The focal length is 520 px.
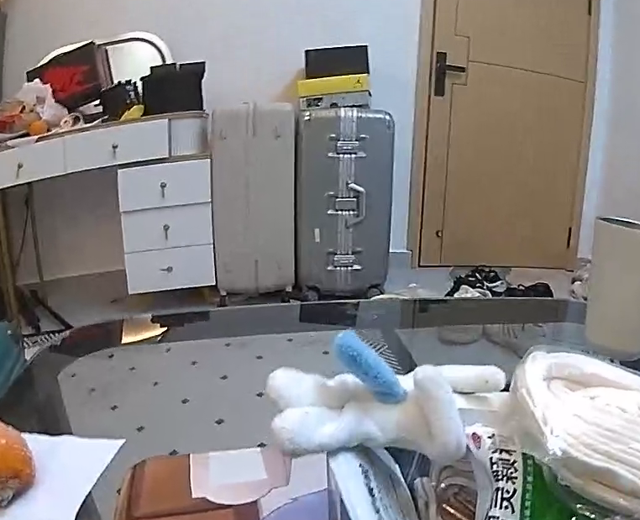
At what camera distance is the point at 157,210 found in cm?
185.0

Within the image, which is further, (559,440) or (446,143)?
(446,143)

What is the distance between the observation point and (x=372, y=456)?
168mm

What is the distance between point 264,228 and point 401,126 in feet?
2.872

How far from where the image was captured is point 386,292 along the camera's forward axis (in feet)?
6.580

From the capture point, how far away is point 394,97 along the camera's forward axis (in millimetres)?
2308

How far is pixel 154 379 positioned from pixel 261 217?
4.970 feet

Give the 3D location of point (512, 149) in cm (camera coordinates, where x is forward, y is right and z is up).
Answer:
(243.4, 92.4, 59.6)

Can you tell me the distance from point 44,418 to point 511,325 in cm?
46.1

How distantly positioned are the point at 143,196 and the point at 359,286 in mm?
889

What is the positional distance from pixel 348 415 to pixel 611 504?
3.53 inches

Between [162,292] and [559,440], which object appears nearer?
[559,440]

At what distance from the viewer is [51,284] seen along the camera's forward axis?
2252mm

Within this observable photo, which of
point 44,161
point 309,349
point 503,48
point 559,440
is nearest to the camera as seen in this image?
point 559,440

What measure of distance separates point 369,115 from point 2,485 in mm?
1755

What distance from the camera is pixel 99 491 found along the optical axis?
25.8cm

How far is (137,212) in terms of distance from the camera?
6.034 ft

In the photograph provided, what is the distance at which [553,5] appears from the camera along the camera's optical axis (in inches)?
88.57

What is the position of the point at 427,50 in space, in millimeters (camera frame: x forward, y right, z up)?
(2266, 448, 1011)

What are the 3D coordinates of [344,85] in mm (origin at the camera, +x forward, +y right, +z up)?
(1905, 71, 677)

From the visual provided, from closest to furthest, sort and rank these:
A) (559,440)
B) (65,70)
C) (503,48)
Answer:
(559,440), (65,70), (503,48)

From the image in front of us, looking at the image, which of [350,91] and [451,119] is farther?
[451,119]

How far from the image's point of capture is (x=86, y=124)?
1806 millimetres
